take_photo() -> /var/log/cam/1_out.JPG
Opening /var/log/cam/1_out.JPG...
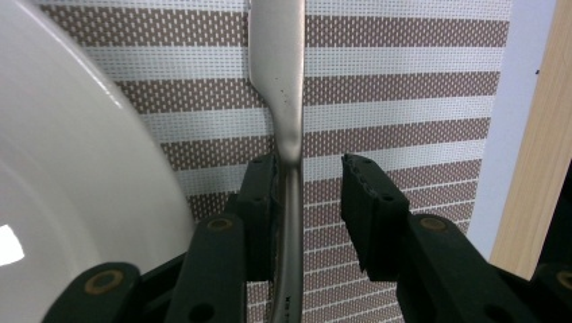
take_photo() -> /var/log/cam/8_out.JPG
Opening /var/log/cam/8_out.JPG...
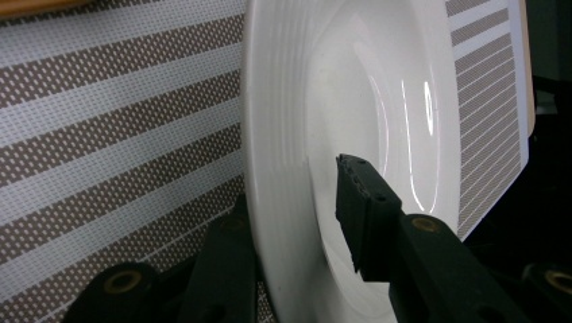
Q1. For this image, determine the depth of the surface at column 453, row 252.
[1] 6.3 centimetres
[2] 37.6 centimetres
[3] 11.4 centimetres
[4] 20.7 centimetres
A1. 1

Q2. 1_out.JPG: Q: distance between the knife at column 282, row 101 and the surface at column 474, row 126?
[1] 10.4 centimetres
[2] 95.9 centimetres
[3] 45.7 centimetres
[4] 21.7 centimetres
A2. 1

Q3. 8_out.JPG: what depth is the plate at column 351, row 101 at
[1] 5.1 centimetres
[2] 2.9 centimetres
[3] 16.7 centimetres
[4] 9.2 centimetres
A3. 3

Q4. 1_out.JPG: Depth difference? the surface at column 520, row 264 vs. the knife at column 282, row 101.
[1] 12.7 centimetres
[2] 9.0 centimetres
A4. 1

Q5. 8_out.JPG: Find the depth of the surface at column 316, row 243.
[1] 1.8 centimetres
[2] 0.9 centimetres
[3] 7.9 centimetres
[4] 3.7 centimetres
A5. 3

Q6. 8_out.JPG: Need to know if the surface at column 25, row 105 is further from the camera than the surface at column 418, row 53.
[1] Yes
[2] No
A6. 2

